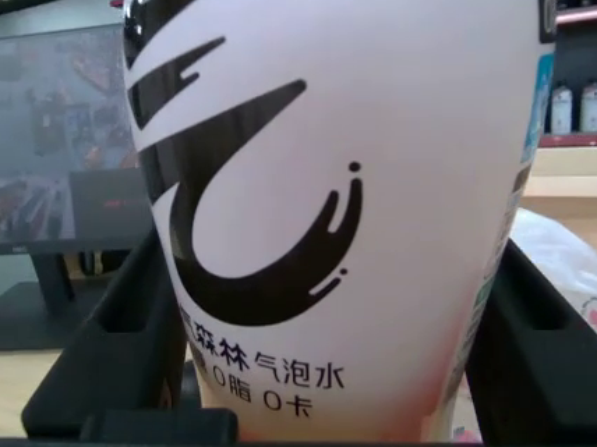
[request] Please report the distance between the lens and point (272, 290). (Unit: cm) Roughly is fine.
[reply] approximately 7 cm
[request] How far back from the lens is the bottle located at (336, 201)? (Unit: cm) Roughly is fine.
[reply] approximately 6 cm
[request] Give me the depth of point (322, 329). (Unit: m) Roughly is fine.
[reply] approximately 0.07 m
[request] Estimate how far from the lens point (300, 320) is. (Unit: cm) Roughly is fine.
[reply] approximately 7 cm
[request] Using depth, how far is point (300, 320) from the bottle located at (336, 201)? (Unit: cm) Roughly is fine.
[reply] approximately 2 cm
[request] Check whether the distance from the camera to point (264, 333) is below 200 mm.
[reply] yes
